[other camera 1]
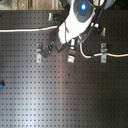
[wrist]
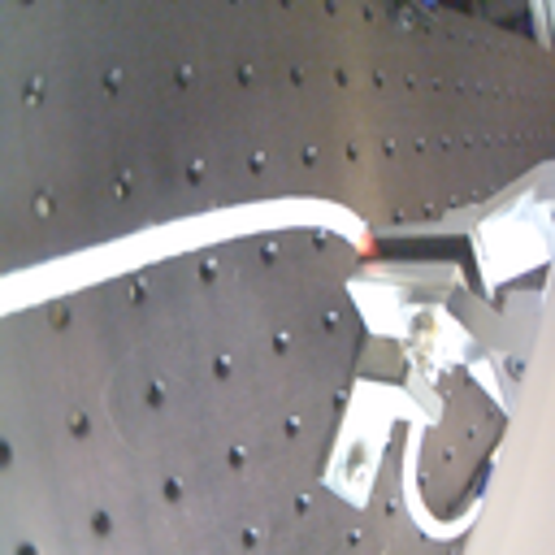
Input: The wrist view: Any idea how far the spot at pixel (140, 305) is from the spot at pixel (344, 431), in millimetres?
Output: 92 millimeters
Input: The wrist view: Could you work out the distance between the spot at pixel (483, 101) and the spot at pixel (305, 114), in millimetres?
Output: 154 millimeters
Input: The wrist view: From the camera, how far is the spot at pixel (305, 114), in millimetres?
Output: 177 millimeters
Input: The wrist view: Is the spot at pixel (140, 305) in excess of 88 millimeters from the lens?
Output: Yes
